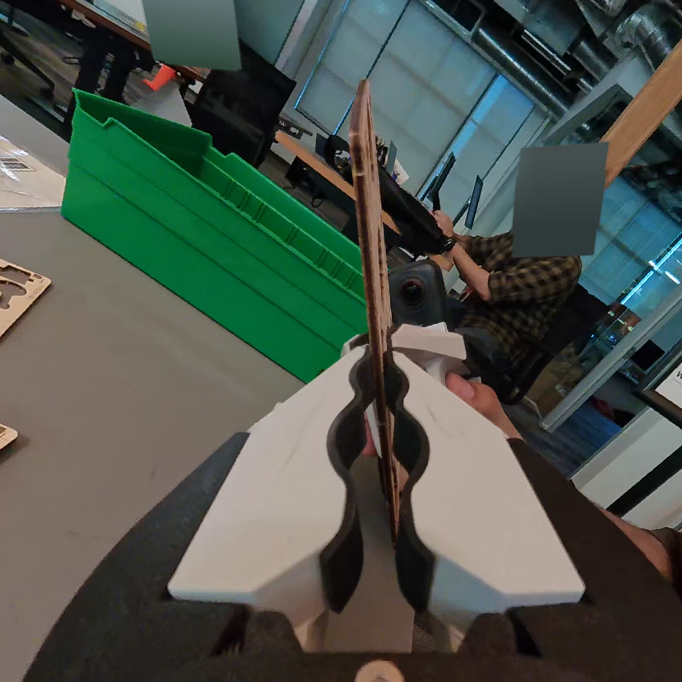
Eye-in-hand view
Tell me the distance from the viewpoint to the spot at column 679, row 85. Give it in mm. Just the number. 2202
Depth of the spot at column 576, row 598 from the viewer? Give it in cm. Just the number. 5.6
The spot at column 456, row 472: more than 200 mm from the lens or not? nope
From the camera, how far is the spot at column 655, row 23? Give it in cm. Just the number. 305.0
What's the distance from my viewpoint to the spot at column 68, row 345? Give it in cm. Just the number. 29.5
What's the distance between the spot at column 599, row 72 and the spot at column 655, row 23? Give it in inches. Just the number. 56.3
